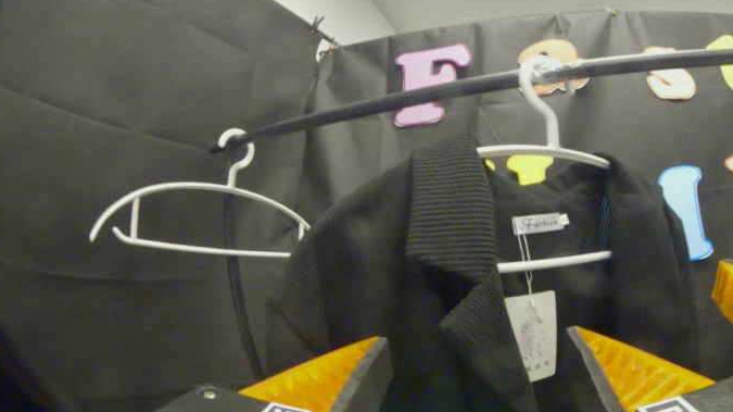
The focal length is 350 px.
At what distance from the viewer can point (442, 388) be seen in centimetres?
18.0

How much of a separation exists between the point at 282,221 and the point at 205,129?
445 mm

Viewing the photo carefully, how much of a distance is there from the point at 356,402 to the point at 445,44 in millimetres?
1325

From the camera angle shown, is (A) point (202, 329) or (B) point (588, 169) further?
(A) point (202, 329)

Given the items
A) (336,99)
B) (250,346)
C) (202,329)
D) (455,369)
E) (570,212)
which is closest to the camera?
(455,369)

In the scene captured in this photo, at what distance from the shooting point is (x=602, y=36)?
0.813 m

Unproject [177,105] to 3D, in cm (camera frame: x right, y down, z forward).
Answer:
(-59.3, -29.9, 89.4)

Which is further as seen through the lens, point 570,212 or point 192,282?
point 192,282

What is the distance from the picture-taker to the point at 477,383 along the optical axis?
172 millimetres

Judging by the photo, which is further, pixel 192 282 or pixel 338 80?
pixel 338 80

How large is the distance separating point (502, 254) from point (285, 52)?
52.50 inches

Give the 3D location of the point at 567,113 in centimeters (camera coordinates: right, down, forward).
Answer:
(60.0, -31.6, 88.6)

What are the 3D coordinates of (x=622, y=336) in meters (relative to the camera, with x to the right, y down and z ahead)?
(0.198, 0.135, 0.213)

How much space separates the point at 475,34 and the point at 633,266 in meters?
1.185

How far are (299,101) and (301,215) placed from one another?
509mm

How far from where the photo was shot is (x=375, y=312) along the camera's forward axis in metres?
0.198

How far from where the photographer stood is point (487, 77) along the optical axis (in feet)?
0.932

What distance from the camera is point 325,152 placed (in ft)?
4.147

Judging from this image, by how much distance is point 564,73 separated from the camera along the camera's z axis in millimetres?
246

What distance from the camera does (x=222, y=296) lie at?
994 millimetres

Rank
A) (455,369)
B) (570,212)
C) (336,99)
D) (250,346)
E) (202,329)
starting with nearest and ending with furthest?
(455,369), (570,212), (250,346), (202,329), (336,99)

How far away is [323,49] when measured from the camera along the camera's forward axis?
1.462 m

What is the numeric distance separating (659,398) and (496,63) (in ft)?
3.926
